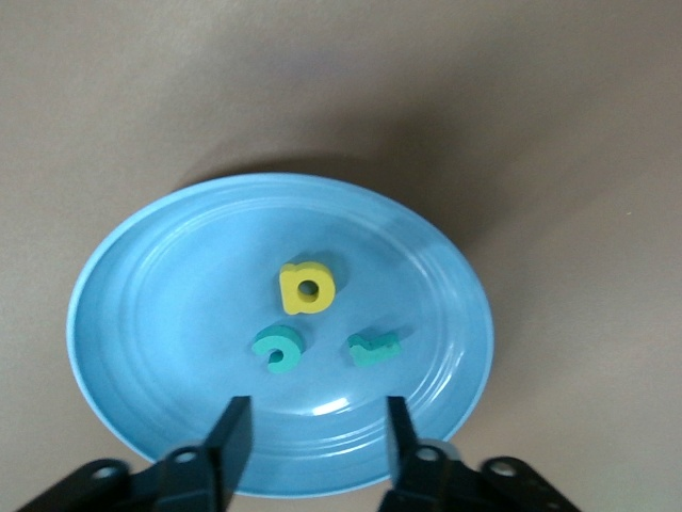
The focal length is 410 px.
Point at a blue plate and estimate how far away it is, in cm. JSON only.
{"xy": [176, 293], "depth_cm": 19.3}
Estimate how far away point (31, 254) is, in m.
0.187
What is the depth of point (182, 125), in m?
0.165
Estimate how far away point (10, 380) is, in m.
0.221
